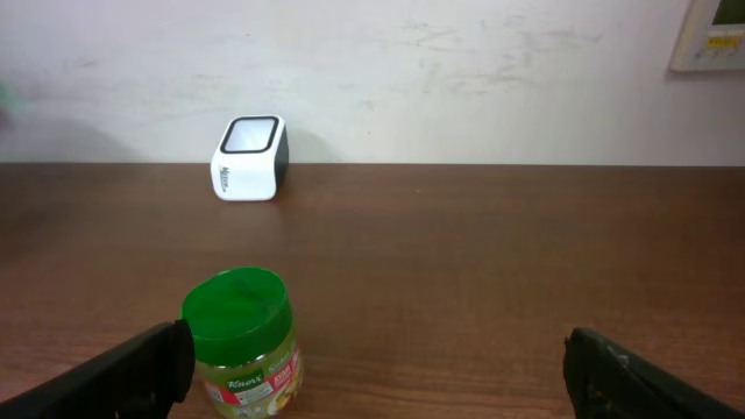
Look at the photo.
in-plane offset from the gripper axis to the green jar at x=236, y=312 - left 8.1 centimeters / down 8.1 centimeters
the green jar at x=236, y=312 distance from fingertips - 15.8 centimeters
